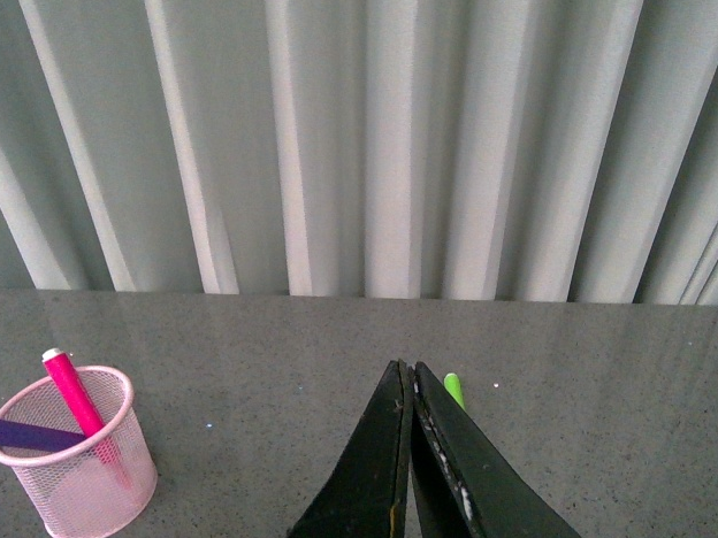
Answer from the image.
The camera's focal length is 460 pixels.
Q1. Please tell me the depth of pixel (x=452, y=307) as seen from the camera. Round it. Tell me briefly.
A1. Roughly 24 inches from the viewpoint.

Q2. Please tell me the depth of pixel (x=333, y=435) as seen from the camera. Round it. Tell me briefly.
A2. Roughly 17 inches from the viewpoint.

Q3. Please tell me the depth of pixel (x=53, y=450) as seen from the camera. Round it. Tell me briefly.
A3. Roughly 12 inches from the viewpoint.

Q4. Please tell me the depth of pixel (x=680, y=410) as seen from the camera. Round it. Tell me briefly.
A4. Roughly 18 inches from the viewpoint.

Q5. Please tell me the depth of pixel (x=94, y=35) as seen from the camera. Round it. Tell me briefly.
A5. Roughly 19 inches from the viewpoint.

